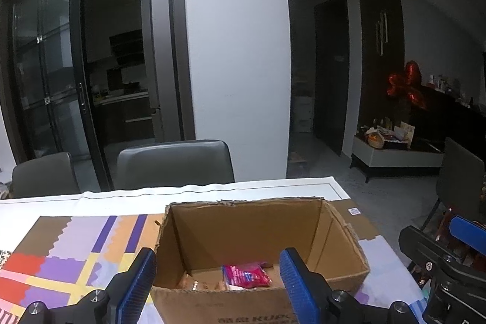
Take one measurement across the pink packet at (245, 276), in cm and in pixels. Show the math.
Physical span: about 7.0 cm
Edges: (224, 277), (268, 275)
Apparent span = sqrt((268 - 224)^2 + (277 - 275)^2) = 44 px
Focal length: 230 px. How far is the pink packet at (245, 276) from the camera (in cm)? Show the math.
Depth = focal length * physical span / apparent span = 230 * 7.0 / 44 = 36.6 cm
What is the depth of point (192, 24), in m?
1.005
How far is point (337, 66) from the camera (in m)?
2.281
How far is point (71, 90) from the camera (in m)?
1.235
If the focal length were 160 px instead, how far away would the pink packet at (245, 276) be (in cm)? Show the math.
Depth = focal length * physical span / apparent span = 160 * 7.0 / 44 = 25.5 cm
